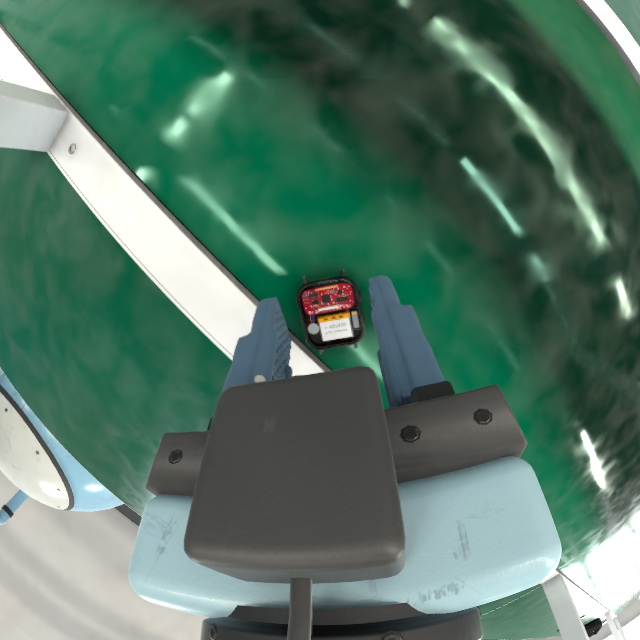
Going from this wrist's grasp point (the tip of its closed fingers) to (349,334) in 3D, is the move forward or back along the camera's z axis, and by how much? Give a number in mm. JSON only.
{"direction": "forward", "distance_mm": 33}

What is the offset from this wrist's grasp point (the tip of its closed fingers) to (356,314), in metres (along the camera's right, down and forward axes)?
(0.018, 0.002, 0.029)

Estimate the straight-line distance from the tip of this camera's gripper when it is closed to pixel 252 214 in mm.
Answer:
79

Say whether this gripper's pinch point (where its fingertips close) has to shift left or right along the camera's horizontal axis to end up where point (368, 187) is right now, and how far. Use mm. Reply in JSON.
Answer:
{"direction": "right", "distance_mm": 25}

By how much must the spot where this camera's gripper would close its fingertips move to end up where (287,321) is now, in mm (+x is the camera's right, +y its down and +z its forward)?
(-25, 6, 42)

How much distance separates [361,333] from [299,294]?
0.045 metres

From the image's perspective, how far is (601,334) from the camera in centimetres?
18.7

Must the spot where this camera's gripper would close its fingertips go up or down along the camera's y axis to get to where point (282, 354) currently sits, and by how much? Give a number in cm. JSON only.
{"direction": "down", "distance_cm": 2.1}

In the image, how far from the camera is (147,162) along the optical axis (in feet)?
0.563

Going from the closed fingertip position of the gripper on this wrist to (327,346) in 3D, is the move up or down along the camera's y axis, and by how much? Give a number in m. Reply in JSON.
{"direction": "down", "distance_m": 0.022}

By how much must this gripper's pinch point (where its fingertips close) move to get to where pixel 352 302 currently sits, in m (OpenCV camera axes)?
(0.016, -0.006, 0.028)

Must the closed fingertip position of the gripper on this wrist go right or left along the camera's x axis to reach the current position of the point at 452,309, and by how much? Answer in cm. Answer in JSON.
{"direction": "right", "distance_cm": 8.3}

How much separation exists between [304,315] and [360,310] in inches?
1.39

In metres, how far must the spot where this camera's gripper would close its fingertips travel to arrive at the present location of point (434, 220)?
0.089

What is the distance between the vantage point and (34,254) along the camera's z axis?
19.2cm

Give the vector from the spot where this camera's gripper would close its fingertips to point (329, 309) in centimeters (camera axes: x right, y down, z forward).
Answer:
(0.2, -0.1, 3.0)

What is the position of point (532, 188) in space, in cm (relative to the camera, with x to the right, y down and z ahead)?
(14.3, -8.9, 16.1)

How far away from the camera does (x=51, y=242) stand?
18.8cm

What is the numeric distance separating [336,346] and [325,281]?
4.1 cm

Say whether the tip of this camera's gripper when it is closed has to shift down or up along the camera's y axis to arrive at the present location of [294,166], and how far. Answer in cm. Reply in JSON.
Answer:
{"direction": "up", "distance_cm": 8.7}
